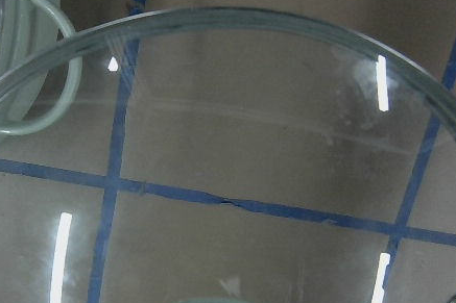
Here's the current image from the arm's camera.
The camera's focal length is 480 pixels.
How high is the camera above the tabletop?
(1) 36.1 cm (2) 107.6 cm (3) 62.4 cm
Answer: (1) 36.1 cm
